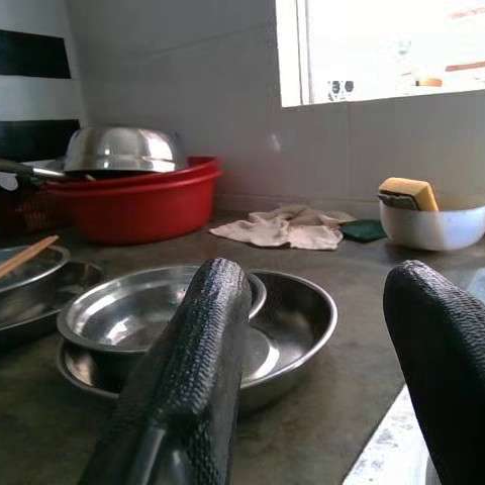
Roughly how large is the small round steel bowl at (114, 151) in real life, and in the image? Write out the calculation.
Actual size: about 18.0 cm
Edge pixels: (67, 151), (183, 151)
Size in pixels = 183 - 67 = 116 px
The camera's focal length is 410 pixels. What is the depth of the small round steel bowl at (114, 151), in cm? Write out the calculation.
Distance from the camera = focal length * actual size / size in pixels = 410 * 18.0 / 116 = 63.6 cm
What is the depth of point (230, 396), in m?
0.069
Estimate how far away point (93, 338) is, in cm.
29.3
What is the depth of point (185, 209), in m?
0.656
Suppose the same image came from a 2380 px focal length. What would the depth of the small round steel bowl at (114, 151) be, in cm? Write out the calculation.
Distance from the camera = focal length * actual size / size in pixels = 2380 * 18.0 / 116 = 369.3 cm
